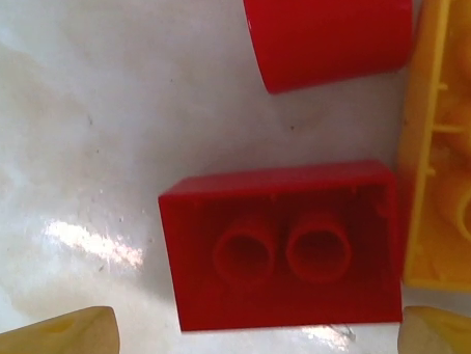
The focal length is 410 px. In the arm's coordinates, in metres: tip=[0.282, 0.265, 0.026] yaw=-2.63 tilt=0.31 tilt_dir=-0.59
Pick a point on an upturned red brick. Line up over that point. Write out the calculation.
Upturned red brick: pixel (282, 246)
Where the gripper would land: (259, 326)
Offset right in the picture: about 0.004 m
Offset up in the picture: about 0.018 m
Picture right, in the arm's axes = (cos(yaw), sin(yaw)) = (cos(-2.63), sin(-2.63)) = (-0.872, -0.490)
Picture up, in the arm's axes = (-sin(yaw), cos(yaw)) = (0.490, -0.872)
Move = offset right * picture right + offset up * picture up = 0.004 * (-0.872, -0.490) + 0.018 * (0.490, -0.872) = (0.005, -0.018) m
Target = tip + move = (0.282, 0.265) + (0.005, -0.018) = (0.287, 0.247) m
Length of the move = sqrt(0.005^2 + (-0.018)^2) = 0.019 m
Lined up already (within 0.02 m)? 0.019 < 0.02, so yes
